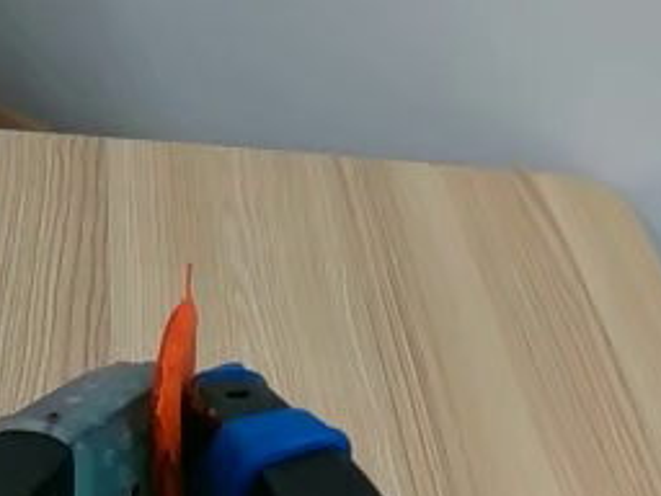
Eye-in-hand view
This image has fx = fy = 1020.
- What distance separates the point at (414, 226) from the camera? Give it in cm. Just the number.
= 71.0
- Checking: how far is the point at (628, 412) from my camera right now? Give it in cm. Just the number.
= 61.6
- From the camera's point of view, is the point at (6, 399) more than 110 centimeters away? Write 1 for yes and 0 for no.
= 0
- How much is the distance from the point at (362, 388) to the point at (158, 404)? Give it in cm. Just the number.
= 47.4
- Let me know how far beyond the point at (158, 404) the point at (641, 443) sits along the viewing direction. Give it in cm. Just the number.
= 48.1
